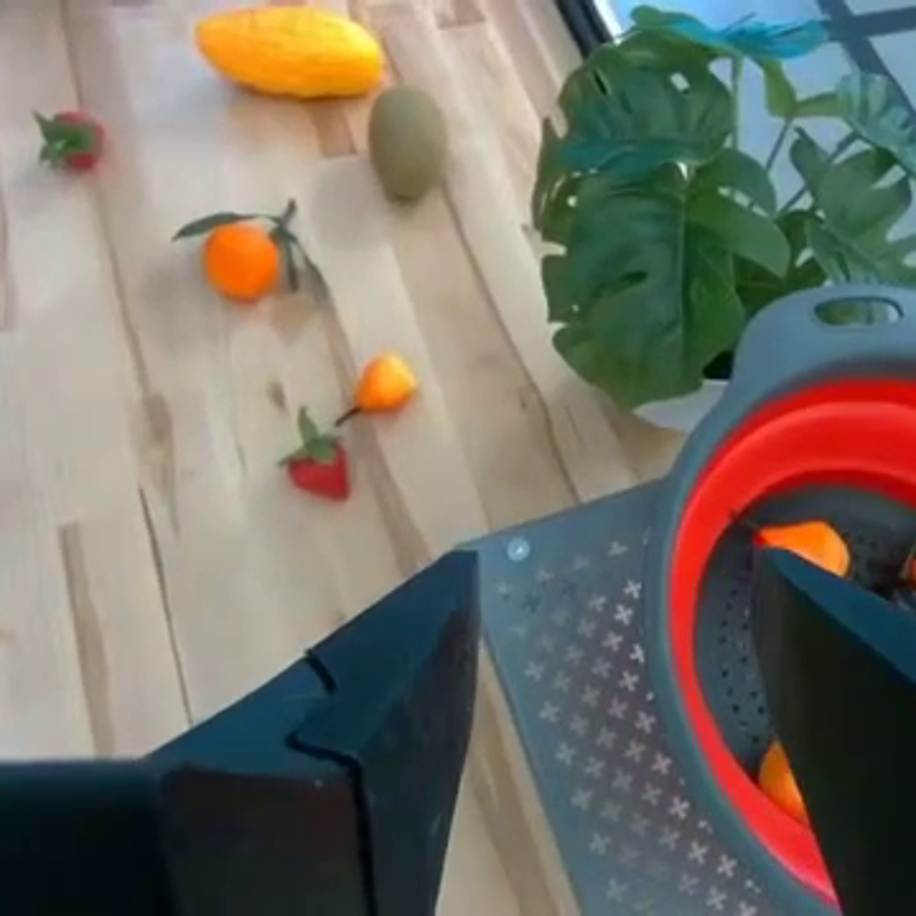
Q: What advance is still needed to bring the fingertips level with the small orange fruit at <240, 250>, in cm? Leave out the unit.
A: 39.4
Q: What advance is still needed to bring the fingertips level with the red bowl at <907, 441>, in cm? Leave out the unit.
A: 20.3
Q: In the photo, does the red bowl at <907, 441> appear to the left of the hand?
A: no
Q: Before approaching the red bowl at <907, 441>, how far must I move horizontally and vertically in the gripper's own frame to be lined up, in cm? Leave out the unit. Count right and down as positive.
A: 12.4, 5.1
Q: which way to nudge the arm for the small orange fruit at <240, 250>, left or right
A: left
